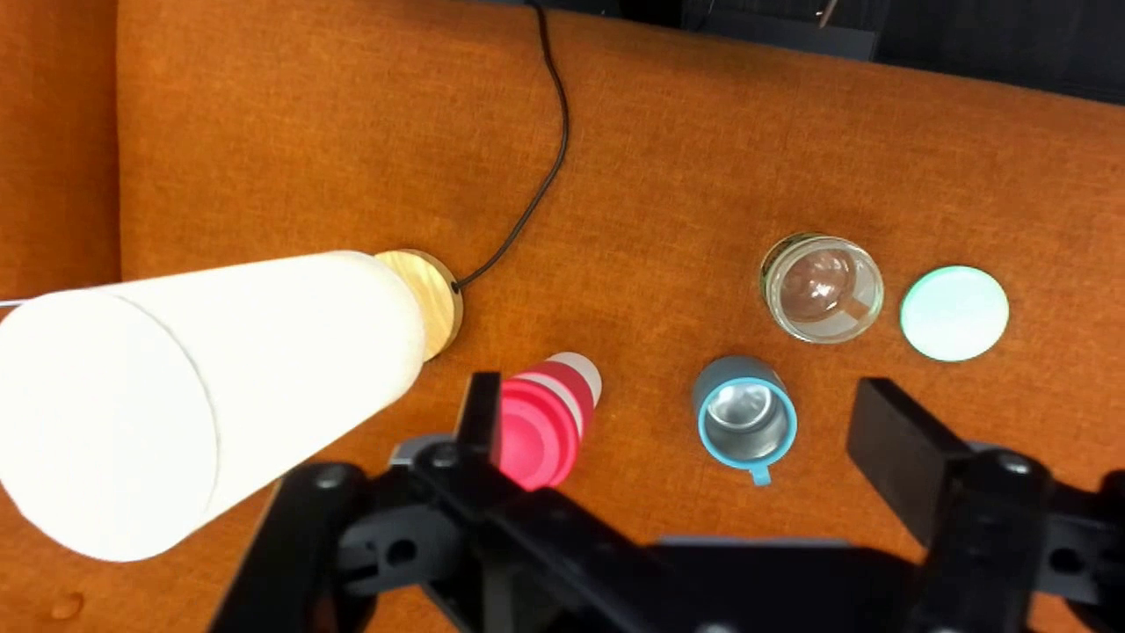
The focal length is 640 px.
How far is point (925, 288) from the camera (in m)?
0.574
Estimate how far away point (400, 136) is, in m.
0.662
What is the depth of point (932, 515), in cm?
13.0
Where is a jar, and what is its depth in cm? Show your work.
Position in the image: (821, 287)
Endpoints: (813, 343), (831, 236)
Size in the image = sqrt((831 - 813)^2 + (343 - 236)^2) = 109 px
True size ≈ 8.8 cm
Distance = focal length * true size / size in the image = 640 * 8.8 / 109 = 51.7 cm
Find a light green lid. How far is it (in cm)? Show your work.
Position in the image: (955, 314)
Endpoints: (954, 265), (954, 361)
Size in the image = 361 - 265 = 96 px
True size ≈ 8.7 cm
Distance = focal length * true size / size in the image = 640 * 8.7 / 96 = 58.0 cm
